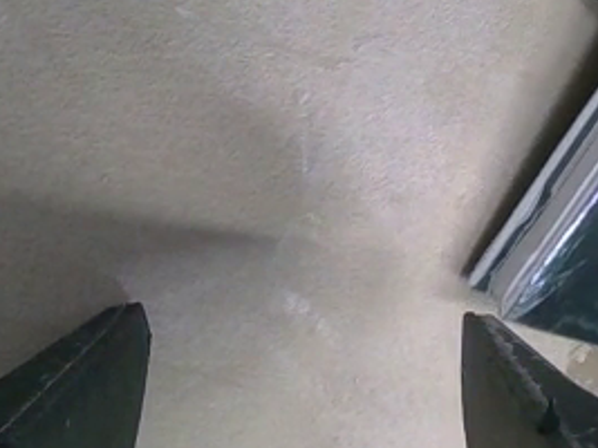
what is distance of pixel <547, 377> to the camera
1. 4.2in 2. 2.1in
1. 4.2in

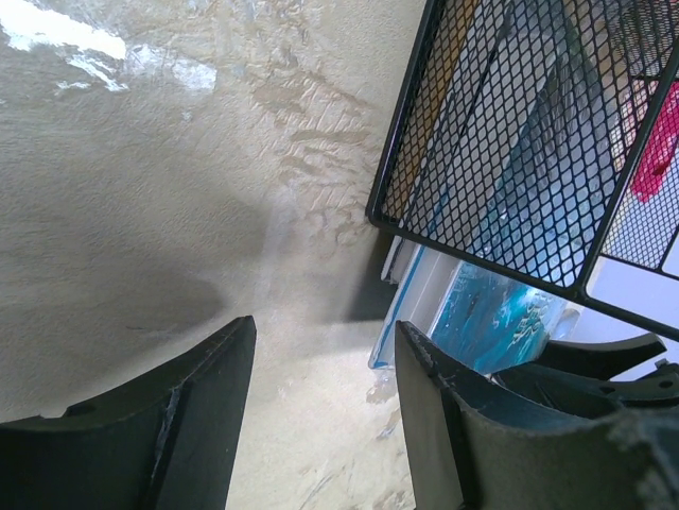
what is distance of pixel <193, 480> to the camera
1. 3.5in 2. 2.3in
1. 3.5in

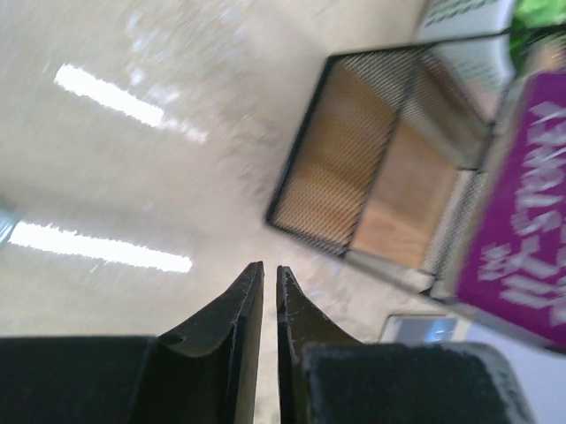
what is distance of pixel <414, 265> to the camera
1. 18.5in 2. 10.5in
1. 18.5in

